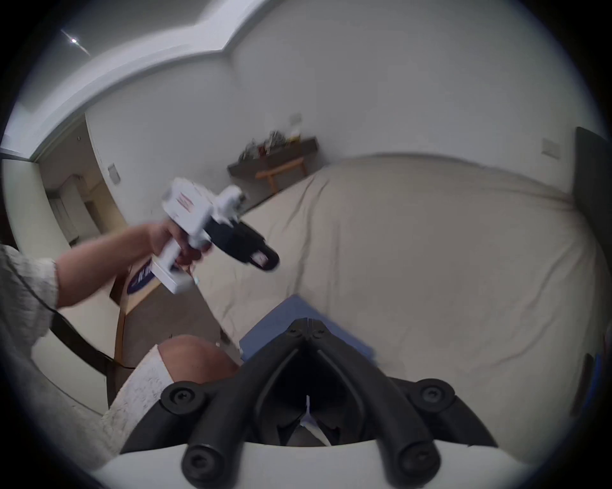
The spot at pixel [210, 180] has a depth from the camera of 1859 mm.
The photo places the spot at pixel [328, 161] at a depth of 1693 mm.
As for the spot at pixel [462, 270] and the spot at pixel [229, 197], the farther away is the spot at pixel [462, 270].
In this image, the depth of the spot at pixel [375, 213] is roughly 623 mm.
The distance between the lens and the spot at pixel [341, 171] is 1164 mm.
